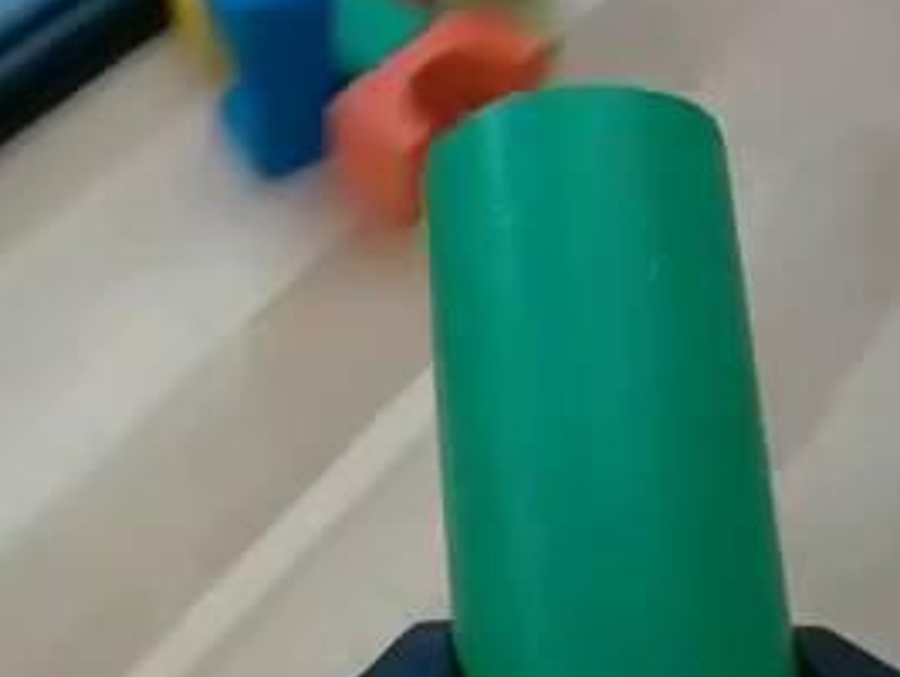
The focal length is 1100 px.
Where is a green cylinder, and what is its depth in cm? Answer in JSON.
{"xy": [624, 624], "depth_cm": 8.7}
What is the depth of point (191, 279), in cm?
30.4
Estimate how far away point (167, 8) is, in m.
0.346
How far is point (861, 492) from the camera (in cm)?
28.7
